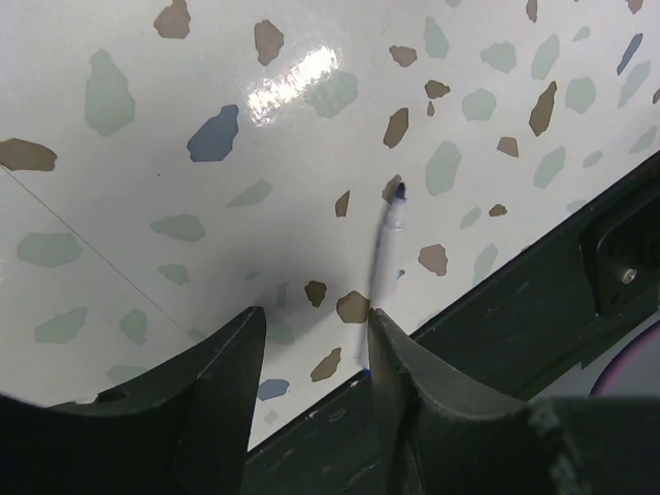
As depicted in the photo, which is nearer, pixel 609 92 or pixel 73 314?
pixel 73 314

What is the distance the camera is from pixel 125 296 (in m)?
0.128

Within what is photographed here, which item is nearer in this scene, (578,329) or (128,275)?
(128,275)

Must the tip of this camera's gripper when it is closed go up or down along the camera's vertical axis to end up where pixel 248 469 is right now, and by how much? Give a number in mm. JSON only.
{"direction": "down", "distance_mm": 77}

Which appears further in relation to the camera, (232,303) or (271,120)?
(232,303)

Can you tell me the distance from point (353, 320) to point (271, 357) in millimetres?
37

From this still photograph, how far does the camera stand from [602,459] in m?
0.031

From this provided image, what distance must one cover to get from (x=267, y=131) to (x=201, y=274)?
52 millimetres

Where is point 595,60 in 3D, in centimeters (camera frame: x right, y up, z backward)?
(10.4, 7.7, -16.0)

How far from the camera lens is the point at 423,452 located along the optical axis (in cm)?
6.0

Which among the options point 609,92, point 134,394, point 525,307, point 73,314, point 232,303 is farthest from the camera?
point 525,307

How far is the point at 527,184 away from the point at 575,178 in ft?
0.102

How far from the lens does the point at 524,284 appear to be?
0.670ft

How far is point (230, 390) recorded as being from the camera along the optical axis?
0.100 meters

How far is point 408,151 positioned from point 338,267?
51 millimetres

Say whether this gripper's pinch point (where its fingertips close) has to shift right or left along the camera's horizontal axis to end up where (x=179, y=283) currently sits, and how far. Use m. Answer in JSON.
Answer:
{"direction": "left", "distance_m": 0.044}

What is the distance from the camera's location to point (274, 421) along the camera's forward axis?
0.181 metres

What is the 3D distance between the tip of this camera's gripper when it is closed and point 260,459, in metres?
0.086

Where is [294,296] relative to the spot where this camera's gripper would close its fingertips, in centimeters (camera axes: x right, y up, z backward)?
(-0.8, 0.7, -0.6)

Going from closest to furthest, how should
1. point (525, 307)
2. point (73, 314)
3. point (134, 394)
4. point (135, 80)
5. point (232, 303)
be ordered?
point (134, 394)
point (135, 80)
point (73, 314)
point (232, 303)
point (525, 307)

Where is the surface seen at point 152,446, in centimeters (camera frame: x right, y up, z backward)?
(-2.6, -2.8, -5.7)

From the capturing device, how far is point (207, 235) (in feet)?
0.426

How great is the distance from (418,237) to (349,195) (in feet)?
0.128

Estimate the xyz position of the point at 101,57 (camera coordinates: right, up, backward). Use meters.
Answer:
(-0.058, 0.048, -0.098)

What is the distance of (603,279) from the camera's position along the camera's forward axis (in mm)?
217

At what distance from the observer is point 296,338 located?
6.47 inches

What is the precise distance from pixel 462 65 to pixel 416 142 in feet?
0.098
